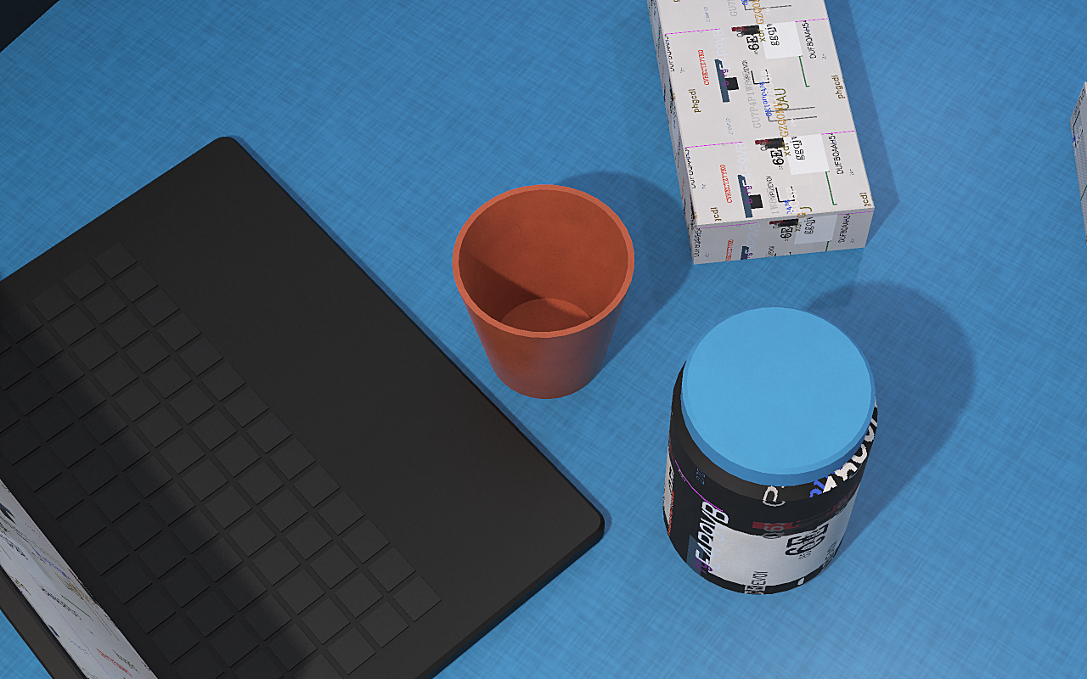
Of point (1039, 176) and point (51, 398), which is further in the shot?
point (1039, 176)

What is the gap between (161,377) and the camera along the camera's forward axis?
858 mm

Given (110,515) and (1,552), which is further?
(110,515)

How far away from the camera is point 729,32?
3.046 feet

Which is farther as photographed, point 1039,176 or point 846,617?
point 1039,176

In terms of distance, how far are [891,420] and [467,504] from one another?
21.2 cm

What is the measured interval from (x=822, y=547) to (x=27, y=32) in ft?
1.77

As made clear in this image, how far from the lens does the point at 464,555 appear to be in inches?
31.78

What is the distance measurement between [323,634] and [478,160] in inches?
11.06

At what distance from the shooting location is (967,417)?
85.1 cm

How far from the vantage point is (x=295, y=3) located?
0.99m

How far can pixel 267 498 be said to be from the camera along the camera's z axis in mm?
824

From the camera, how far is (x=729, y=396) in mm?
716

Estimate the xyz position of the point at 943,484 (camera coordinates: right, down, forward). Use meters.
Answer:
(0.192, 0.069, 0.834)

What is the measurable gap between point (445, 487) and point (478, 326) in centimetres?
7.9

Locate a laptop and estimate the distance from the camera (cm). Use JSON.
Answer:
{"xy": [251, 454], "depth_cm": 83.5}

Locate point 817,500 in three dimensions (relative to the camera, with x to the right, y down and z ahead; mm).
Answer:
(113, 67, 720)

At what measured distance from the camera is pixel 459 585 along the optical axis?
800 mm
